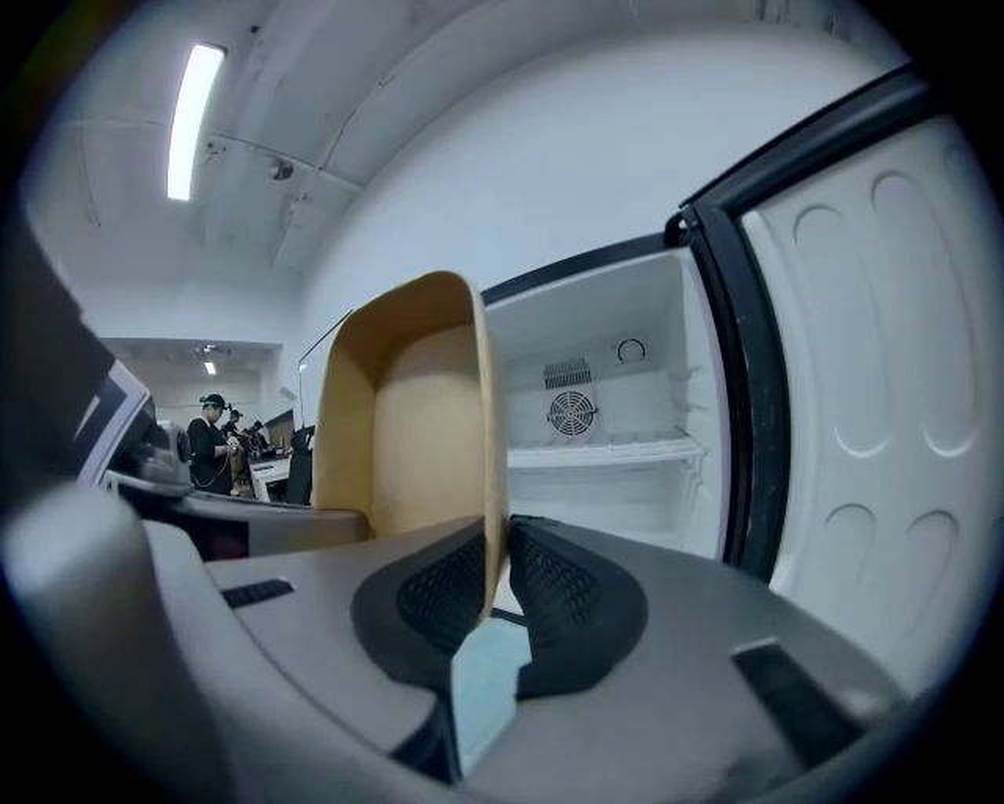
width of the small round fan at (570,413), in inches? Width-wise, the small round fan at (570,413) comes in at 3.3 in.
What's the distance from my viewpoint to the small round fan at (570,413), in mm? From where the picture was taken, the small round fan at (570,413) is about 427 mm away.
